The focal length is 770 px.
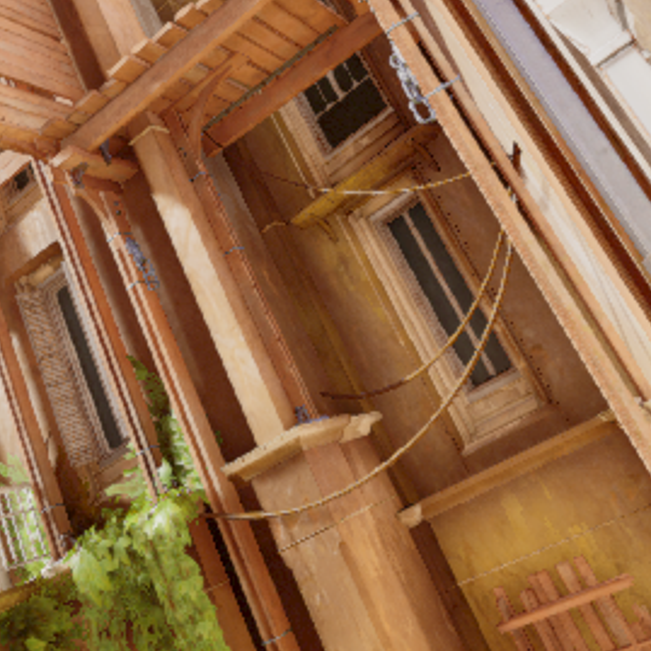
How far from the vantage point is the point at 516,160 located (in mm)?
6200

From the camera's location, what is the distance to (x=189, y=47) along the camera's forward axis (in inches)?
305

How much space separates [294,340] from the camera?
9421 millimetres

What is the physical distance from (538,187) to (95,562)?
5.94 meters

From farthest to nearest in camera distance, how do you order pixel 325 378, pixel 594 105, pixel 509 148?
pixel 325 378 > pixel 509 148 > pixel 594 105

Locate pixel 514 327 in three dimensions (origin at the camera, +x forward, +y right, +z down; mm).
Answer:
(8691, 2069, -23)

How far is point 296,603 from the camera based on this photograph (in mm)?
8182

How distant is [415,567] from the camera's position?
8.77 m

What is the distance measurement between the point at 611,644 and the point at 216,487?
163 inches

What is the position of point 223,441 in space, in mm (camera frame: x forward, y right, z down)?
(8626, -1110, 1203)

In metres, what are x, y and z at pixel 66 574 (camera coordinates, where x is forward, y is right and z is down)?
(9.00, -2.89, 2.70)

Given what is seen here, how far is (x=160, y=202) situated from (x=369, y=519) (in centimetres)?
407

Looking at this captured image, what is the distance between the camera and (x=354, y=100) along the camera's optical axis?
10.1 metres

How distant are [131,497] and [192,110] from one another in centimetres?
460

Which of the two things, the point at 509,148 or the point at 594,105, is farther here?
the point at 509,148

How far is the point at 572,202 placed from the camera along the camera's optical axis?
3452mm

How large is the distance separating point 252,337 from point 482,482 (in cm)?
290

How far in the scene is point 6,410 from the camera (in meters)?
10.2

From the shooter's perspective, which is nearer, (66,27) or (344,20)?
(344,20)

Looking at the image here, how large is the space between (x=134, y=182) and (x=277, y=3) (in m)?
2.80

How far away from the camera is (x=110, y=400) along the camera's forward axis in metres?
9.91

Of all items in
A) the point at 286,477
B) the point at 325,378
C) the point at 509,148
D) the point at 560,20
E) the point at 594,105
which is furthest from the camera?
the point at 325,378

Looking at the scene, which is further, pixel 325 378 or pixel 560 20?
pixel 325 378
